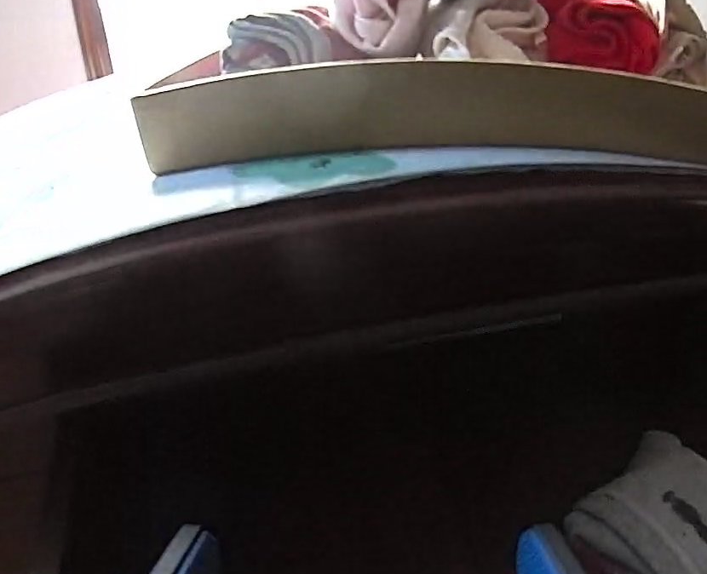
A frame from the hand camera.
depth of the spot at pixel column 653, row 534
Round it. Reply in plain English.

It's 17 cm away.

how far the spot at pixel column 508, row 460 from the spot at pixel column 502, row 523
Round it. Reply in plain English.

That's roughly 4 cm.

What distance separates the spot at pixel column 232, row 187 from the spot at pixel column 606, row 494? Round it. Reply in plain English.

I'd say 19 cm.

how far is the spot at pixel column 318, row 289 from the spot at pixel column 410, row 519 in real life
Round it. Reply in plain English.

Around 13 cm.

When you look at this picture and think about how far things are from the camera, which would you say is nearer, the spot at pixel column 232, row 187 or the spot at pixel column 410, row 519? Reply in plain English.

It's the spot at pixel column 232, row 187.

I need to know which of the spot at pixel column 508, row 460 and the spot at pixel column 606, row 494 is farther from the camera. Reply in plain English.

Probably the spot at pixel column 508, row 460.

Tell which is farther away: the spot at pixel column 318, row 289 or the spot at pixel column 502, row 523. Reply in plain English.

My answer is the spot at pixel column 502, row 523.

